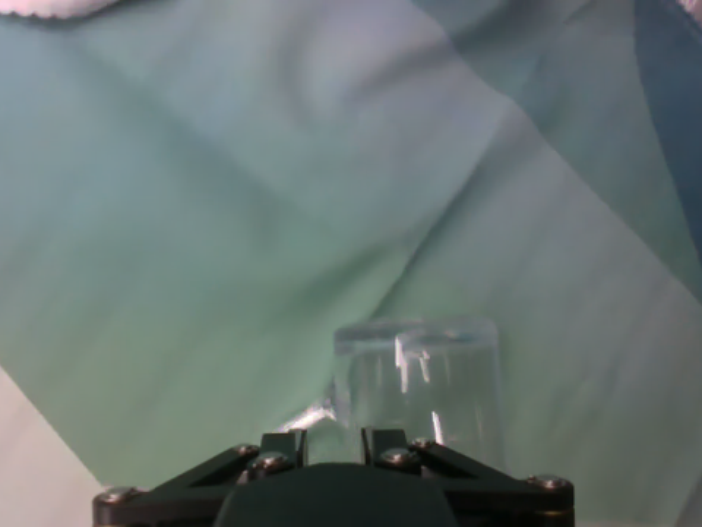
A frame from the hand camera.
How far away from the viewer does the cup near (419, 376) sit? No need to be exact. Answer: Around 0.33 meters.
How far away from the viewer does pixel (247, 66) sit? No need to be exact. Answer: Around 0.32 meters.
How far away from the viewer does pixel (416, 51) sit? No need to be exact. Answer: Around 0.34 meters.
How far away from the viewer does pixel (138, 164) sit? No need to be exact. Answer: Around 0.30 meters.
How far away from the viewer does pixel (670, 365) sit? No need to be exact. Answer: Around 0.37 meters.
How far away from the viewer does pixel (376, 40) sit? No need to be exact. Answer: Around 0.33 meters.
